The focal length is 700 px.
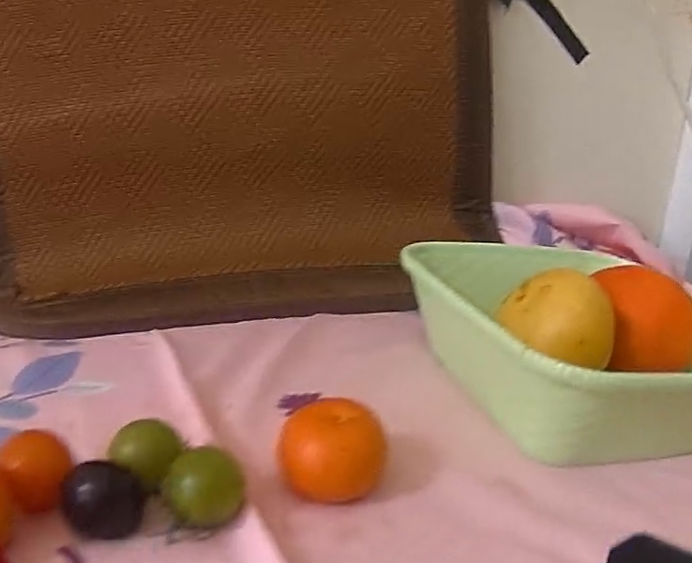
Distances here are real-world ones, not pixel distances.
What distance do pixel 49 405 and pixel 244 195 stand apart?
0.224 metres

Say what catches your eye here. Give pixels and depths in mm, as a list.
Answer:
- pink printed cloth [408,547]: 230 mm
- big orange [649,317]: 342 mm
- brown woven mat [211,78]: 438 mm
- green basket [595,420]: 271 mm
- yellow fruit [558,317]: 314 mm
- single orange [330,448]: 240 mm

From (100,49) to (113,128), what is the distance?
53 millimetres

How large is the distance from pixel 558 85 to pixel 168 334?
0.397m

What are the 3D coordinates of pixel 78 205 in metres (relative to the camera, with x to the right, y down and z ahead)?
(-0.171, -0.055, 0.433)

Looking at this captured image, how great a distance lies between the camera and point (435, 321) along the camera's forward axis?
0.355 m

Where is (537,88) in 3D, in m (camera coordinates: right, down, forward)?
(0.162, -0.166, 0.559)

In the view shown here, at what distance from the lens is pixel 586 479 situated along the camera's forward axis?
28.3 centimetres

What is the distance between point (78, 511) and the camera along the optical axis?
0.674 ft

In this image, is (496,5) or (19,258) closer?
(19,258)

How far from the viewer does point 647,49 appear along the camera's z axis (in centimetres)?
59.2

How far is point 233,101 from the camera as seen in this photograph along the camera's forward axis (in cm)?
44.9

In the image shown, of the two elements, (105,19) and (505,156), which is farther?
(505,156)

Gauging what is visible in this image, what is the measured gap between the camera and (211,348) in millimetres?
356

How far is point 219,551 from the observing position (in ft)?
0.710

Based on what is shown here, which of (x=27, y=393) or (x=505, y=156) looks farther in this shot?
(x=505, y=156)

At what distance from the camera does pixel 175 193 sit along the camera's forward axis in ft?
1.491

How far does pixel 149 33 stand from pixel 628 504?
37.6 centimetres
